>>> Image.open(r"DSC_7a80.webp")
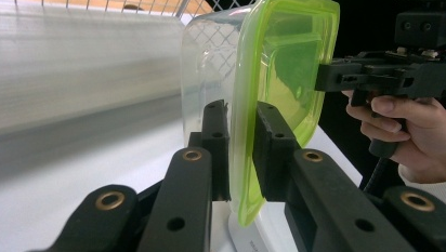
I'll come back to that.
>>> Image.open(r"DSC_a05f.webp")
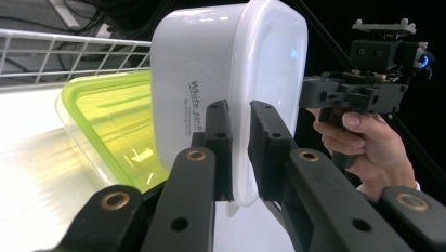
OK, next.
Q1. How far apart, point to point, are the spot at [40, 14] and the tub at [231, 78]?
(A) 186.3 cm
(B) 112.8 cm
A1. A

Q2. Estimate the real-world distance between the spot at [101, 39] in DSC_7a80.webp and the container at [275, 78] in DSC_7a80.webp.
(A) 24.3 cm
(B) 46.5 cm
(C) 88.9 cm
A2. A

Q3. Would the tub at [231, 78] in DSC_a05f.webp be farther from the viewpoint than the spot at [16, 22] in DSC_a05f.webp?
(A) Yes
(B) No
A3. B

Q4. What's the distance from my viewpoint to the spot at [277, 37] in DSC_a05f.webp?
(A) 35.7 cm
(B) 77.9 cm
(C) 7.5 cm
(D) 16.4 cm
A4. D

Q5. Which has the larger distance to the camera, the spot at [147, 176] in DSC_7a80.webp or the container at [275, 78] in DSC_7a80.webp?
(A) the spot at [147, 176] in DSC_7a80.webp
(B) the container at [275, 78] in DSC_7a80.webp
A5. A

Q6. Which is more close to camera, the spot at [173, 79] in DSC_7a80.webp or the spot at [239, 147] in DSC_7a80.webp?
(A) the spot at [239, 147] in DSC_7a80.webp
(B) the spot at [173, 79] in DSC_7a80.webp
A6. A

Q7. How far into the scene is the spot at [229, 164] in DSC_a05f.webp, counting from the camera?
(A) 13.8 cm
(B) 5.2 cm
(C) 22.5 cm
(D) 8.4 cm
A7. D

